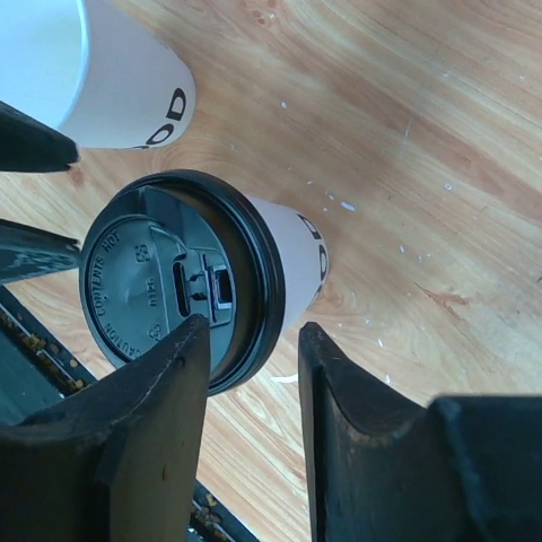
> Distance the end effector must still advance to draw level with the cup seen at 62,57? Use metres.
0.18 m.
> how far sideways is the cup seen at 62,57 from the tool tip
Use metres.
0.11 m to the left.
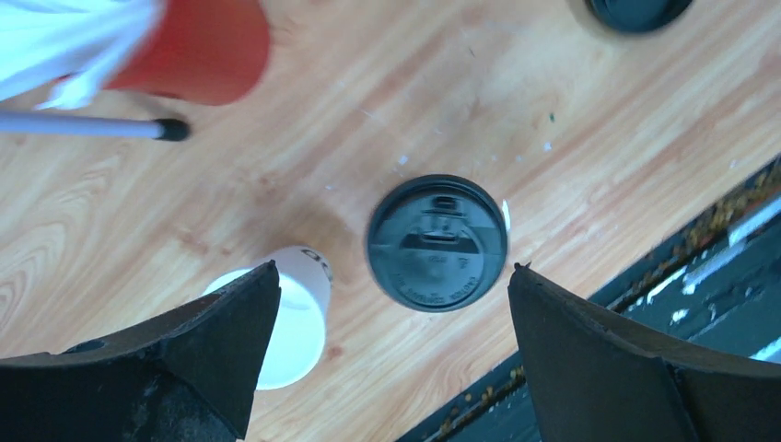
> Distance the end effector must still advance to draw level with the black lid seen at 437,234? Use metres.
0.06 m.
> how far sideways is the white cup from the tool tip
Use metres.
0.07 m to the left.
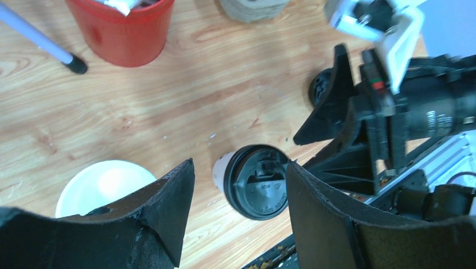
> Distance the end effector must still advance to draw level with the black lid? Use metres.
0.06 m.
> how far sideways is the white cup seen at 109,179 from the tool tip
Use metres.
0.17 m to the left.
